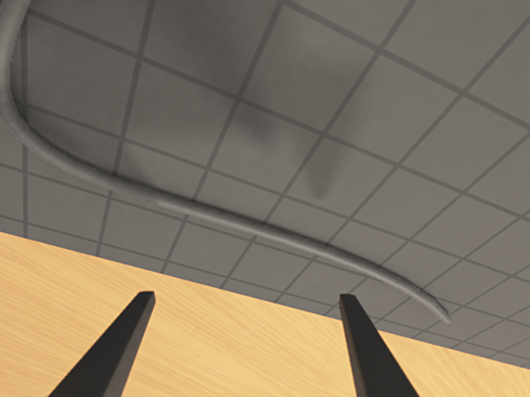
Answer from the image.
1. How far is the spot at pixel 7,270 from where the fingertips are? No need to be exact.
0.17m
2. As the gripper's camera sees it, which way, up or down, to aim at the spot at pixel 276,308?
down
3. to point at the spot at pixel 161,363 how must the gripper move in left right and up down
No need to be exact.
left by 0.08m, then down by 0.17m
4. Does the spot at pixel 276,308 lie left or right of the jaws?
right
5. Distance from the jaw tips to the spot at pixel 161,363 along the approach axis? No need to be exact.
0.10m
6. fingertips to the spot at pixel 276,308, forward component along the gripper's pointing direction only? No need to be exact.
0.07m
